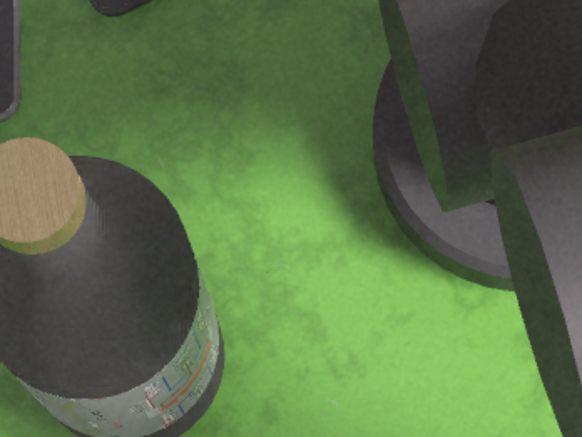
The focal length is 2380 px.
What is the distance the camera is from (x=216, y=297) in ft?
3.171

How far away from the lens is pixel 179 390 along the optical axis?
86.8 cm

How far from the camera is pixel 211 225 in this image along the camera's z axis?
0.973 meters

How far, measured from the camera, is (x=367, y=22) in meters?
0.989

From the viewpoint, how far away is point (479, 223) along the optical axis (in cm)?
93.4

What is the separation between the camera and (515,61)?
0.750 meters
